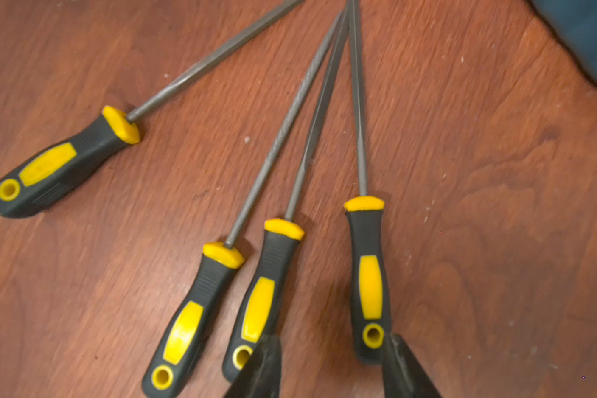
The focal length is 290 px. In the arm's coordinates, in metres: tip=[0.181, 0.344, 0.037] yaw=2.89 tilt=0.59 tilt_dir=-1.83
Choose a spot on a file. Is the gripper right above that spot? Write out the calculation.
File: pixel (368, 285)
Where the gripper would land: (339, 327)
Offset right in the image ≈ 0.012 m
Offset up in the image ≈ 0.019 m
Image right, in the arm's axes = (cos(yaw), sin(yaw)) = (cos(2.89), sin(2.89)) = (-0.969, 0.249)
Image up, in the arm's axes = (-sin(yaw), cos(yaw)) = (-0.249, -0.969)
Move = offset right · image right + offset up · image up = 0.012 · (-0.969, 0.249) + 0.019 · (-0.249, -0.969) = (-0.016, -0.015) m
Goal = tip + move = (0.181, 0.344) + (-0.016, -0.015) = (0.165, 0.329) m
Distance to move = √((-0.016)² + (-0.015)²) = 0.022 m
Lined up (within 0.02 m)? 0.022 ≥ 0.02, so no
